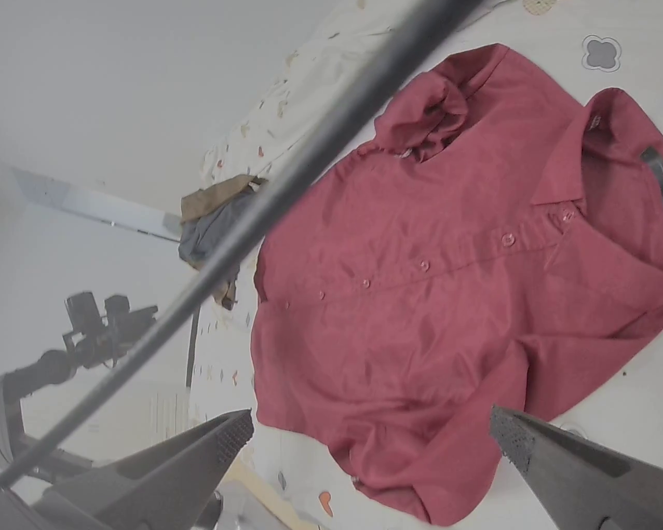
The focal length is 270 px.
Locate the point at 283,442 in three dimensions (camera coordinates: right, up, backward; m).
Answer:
(-0.097, -0.323, -0.439)

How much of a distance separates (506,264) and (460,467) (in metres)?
0.172

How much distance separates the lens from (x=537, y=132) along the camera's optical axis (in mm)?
196

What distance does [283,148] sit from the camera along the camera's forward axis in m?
0.840

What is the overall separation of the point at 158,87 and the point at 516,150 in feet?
5.188

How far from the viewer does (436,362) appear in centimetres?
22.9

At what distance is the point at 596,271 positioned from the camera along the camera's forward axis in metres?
0.136

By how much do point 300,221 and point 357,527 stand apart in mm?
529

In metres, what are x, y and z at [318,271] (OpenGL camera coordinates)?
(-0.022, -0.011, -0.443)

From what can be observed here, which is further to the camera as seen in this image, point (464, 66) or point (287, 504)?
point (287, 504)

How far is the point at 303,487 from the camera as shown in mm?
367

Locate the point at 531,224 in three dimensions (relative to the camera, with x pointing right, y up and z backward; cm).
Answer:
(17.2, 3.8, -19.3)

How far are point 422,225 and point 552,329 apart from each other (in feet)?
0.583

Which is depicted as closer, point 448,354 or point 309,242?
point 448,354

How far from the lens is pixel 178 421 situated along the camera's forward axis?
7.087 feet

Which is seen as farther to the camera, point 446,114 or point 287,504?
point 287,504

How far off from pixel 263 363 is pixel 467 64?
611 millimetres

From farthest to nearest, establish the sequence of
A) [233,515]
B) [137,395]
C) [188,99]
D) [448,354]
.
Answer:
[137,395] > [188,99] > [233,515] > [448,354]

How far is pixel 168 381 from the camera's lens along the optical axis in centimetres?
229.6

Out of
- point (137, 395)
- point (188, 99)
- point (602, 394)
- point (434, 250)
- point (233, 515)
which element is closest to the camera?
point (602, 394)

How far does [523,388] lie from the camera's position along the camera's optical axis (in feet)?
0.466

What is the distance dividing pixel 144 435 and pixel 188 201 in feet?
7.971

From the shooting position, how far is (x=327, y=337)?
0.384 meters
